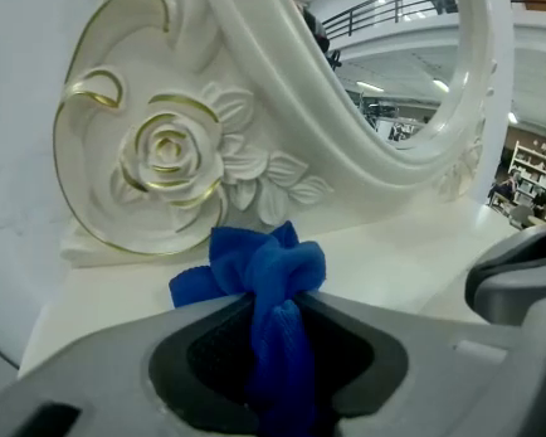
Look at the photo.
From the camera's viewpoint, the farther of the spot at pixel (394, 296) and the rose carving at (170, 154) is the spot at pixel (394, 296).
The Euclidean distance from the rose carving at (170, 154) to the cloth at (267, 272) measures 3.4 inches.
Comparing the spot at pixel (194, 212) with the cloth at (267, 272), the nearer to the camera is the cloth at (267, 272).
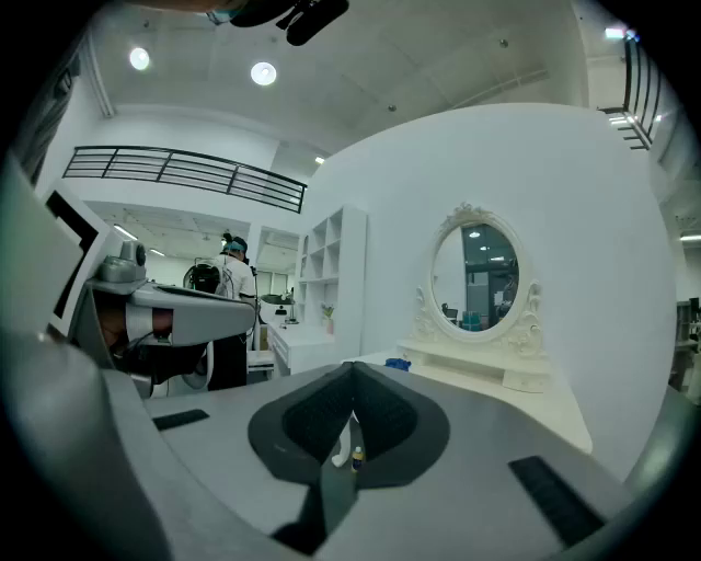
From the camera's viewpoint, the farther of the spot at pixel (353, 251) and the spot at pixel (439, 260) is the spot at pixel (353, 251).
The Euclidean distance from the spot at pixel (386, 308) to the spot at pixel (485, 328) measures 26.6 inches.
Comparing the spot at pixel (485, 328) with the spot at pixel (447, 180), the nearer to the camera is the spot at pixel (485, 328).
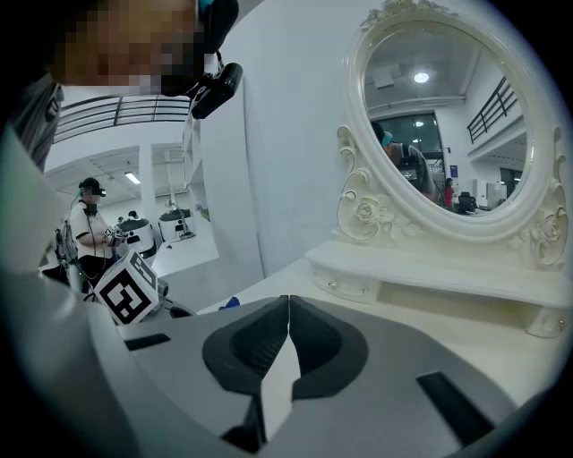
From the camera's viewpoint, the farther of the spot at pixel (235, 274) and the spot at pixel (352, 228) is the spot at pixel (235, 274).
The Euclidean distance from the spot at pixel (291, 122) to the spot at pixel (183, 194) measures 148.1 inches.
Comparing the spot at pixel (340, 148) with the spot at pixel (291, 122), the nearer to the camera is the spot at pixel (340, 148).
